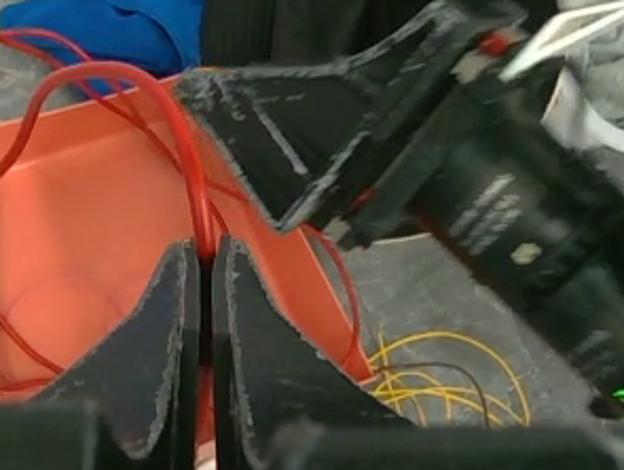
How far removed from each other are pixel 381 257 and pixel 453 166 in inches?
10.26

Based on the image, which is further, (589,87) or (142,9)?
(589,87)

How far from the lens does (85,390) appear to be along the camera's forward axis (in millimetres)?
80

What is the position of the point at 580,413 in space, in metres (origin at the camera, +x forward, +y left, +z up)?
(0.561, -0.169, -0.113)

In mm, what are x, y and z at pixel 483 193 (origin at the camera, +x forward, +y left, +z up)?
(287, -57, 14)

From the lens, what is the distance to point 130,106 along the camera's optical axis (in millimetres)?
474

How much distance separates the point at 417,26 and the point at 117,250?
26.6 cm

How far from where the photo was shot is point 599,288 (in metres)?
0.28

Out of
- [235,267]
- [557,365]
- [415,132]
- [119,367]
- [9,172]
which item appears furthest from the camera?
[557,365]

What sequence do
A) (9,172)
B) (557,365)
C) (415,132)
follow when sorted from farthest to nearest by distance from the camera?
(557,365) > (9,172) > (415,132)

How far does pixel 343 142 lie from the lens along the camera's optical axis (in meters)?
0.29

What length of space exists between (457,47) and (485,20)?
0.01 m

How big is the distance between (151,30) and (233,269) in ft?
1.31

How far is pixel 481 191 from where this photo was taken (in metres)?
0.29

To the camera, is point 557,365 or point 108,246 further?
point 557,365

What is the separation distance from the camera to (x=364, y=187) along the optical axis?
0.30 metres

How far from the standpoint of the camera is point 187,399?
0.262 feet

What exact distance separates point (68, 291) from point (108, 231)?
0.04 m

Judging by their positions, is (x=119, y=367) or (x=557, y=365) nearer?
(x=119, y=367)

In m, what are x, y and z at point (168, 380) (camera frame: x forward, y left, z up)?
(0.086, 0.015, -0.015)

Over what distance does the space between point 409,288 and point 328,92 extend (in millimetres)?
273

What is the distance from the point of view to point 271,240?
489 mm

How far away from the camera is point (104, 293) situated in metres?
0.47
